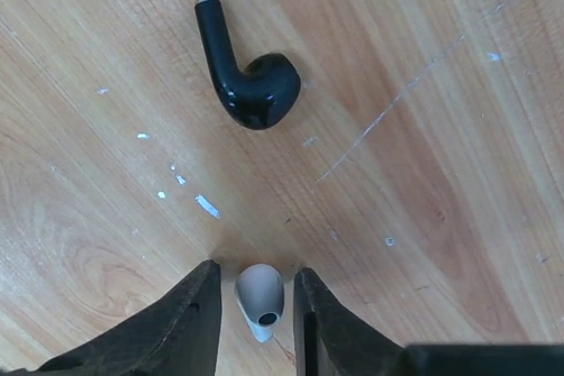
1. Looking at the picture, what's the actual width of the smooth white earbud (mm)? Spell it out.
Fourteen millimetres.
